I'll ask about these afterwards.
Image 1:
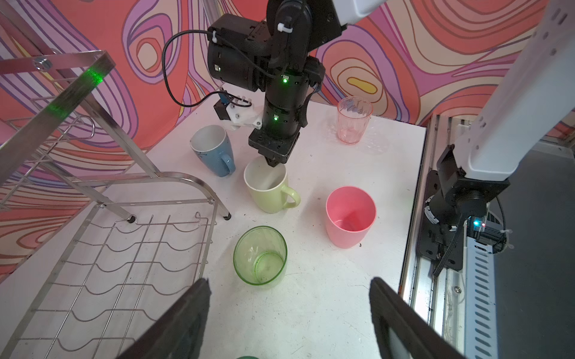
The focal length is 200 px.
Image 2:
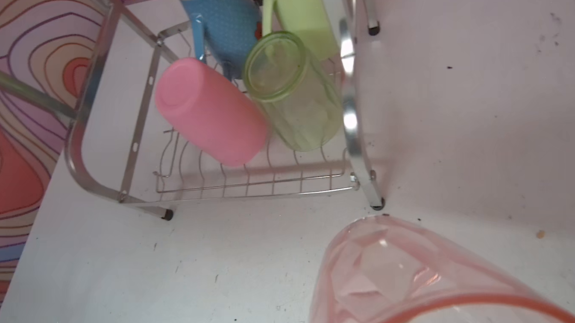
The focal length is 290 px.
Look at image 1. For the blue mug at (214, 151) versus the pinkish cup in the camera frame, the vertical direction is up.
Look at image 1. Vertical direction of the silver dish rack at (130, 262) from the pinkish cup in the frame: down
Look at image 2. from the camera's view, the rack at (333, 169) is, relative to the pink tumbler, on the right.
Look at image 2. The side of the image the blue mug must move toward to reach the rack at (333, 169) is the right.
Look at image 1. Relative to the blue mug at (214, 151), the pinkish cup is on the right in the image.
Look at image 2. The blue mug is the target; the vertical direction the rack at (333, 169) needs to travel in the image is up.
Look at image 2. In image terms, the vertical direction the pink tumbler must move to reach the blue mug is up.
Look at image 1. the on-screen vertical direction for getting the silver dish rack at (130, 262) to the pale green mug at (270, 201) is up
